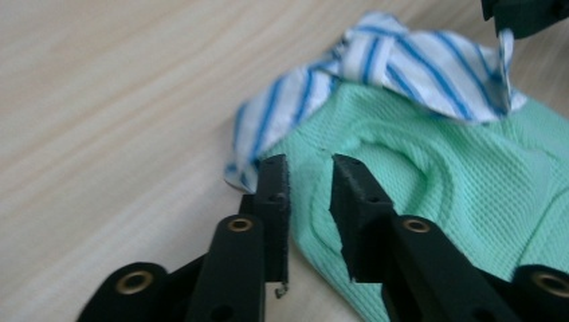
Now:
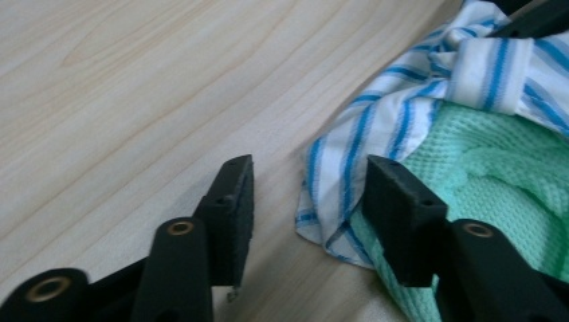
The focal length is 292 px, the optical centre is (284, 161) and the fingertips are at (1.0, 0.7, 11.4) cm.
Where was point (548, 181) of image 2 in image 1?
[414, 145]
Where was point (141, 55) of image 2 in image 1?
[117, 47]
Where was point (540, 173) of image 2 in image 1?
[408, 138]
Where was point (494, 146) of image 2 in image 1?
[376, 117]
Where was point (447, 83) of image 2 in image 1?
[339, 64]
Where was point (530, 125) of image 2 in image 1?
[395, 96]
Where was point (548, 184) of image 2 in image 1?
[414, 147]
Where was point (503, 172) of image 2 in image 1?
[385, 138]
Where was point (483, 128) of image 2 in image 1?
[366, 98]
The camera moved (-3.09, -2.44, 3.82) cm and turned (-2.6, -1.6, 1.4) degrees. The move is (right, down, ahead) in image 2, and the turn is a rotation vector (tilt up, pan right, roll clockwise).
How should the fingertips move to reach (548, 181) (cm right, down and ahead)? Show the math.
Same point in image 1: (414, 145)
Lens distortion: small
With the camera's turn undone = (414, 145) rotated by (2.6, 1.6, -1.4) degrees = (424, 128)
Disparity in x = 424 - 548 = -124 px
Pixels from centre = 424 - 284 = 140 px
Depth = (focal length × move right - pixels from centre × move ahead) / disparity = (292 × (-3.09) - 140 × 3.82) / (-124) = (-902.28 - 534.8) / (-124) = -1437.08 / (-124) = 11.6 cm
Right of the camera = (x - centre x) × depth / focal length = (548 - 284) × 11.6 / 292 = 10.5 cm
Down from the camera = (y - centre y) × depth / focal length = (181 - 161) × 11.6 / 292 = 0.8 cm
From the fingertips = (right, down, depth) - fingertips = (10.5, 0.8, 11.6) - (1.0, 0.7, 11.4) = (9.5, 0.1, 0.2) cm
Would closing now pinch that exact spot? no
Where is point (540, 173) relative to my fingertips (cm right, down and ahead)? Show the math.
Same point in image 1: (408, 138)
Lens distortion: small
With the camera's turn undone = (408, 138) rotated by (2.6, 1.6, -1.4) degrees = (418, 121)
Disparity in x = 418 - 540 = -122 px
Pixels from centre = 418 - 284 = 134 px
Depth = (focal length × move right - pixels from centre × move ahead) / disparity = (292 × (-3.09) - 134 × 3.82) / (-122) = (-902.28 - 511.88) / (-122) = -1414.16 / (-122) = 11.6 cm
Right of the camera = (x - centre x) × depth / focal length = (540 - 284) × 11.6 / 292 = 10.2 cm
Down from the camera = (y - centre y) × depth / focal length = (173 - 161) × 11.6 / 292 = 0.5 cm
From the fingertips = (right, down, depth) - fingertips = (10.2, 0.5, 11.6) - (1.0, 0.7, 11.4) = (9.2, -0.2, 0.2) cm
Would closing now pinch that exact spot? no
